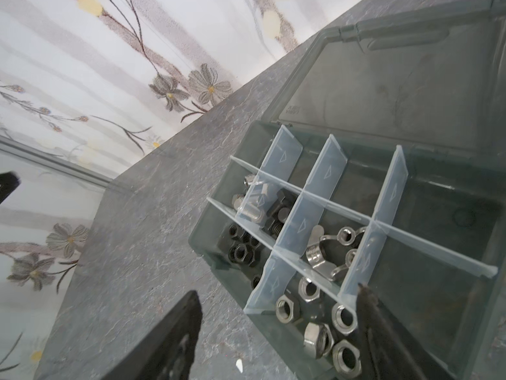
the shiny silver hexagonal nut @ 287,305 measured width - 1.0 in
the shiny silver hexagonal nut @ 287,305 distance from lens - 9.3 in
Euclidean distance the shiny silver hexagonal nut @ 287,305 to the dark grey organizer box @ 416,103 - 9.9 in
